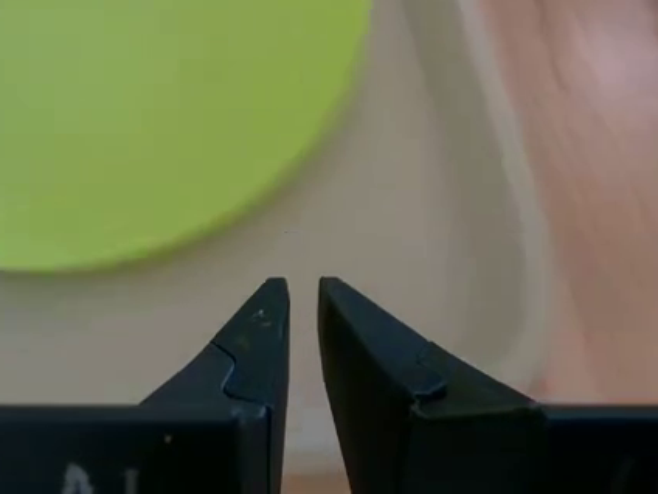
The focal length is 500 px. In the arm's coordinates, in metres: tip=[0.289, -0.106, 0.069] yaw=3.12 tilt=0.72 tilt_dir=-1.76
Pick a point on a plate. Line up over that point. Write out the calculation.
Plate: pixel (67, 75)
Where the gripper would land: (254, 348)
Error right in the picture ~ -0.078 m
Error up in the picture ~ 0.108 m
Picture right, in the arm's axes = (cos(yaw), sin(yaw)) = (cos(3.12), sin(3.12)) = (-1.000, 0.022)
Picture up, in the arm's axes = (-sin(yaw), cos(yaw)) = (-0.022, -1.000)
Move = error right * picture right + error up * picture up = -0.078 * (-1.000, 0.022) + 0.108 * (-0.022, -1.000) = (0.076, -0.110) m
New position = tip + move = (0.289, -0.106) + (0.076, -0.110) = (0.365, -0.216) m
Distance to move = sqrt(0.076**2 + (-0.110)**2) = 0.134 m
Lined up before the move (within 0.02 m)? 0.134 >= 0.02, so no
